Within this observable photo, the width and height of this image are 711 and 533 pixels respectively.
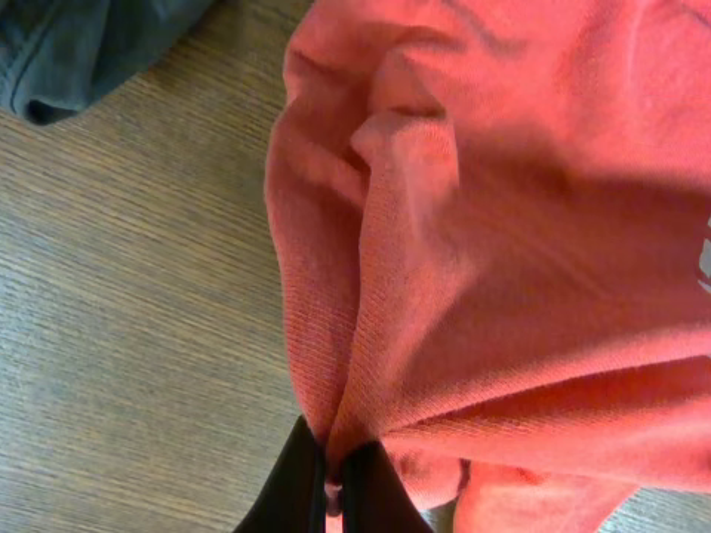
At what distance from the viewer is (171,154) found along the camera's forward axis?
15.7 cm

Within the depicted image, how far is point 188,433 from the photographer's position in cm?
17.6

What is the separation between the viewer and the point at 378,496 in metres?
0.062

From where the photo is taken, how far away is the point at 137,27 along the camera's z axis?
0.127 m

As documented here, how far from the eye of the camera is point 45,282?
15.9 centimetres

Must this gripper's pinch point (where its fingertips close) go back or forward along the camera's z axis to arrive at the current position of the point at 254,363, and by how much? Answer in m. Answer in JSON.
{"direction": "forward", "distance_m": 0.079}

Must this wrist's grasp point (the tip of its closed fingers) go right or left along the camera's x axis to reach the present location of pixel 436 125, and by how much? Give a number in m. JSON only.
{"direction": "right", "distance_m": 0.028}

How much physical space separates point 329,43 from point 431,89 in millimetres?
35

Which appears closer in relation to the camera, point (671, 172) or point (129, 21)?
point (129, 21)

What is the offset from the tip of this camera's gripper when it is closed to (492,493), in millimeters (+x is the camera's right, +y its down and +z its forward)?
(51, 44, 70)

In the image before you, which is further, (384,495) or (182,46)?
(182,46)

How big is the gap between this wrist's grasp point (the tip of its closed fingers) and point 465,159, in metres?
0.098

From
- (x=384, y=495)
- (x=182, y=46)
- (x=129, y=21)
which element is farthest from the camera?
(x=182, y=46)

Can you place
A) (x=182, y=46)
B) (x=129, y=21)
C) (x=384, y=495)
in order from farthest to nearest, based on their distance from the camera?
(x=182, y=46) → (x=129, y=21) → (x=384, y=495)

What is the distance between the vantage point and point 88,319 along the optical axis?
16.3cm

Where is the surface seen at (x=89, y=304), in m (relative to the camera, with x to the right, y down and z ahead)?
(-0.092, 0.013, 0.162)

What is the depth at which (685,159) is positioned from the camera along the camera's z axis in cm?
16.3

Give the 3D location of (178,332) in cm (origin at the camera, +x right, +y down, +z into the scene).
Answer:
(-6.3, 2.3, 16.8)

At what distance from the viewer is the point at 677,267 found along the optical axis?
16.3 cm

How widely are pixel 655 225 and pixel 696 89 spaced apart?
0.150 ft

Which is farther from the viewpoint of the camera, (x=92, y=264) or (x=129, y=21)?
(x=92, y=264)

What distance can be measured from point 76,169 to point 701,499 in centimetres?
28.0

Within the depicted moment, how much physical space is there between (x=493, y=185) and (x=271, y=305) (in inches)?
3.37

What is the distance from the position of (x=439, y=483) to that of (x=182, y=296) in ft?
0.351

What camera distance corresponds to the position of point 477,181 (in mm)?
154

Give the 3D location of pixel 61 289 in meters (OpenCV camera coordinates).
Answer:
(-0.101, 0.008, 0.160)

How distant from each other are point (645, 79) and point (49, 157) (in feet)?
0.636
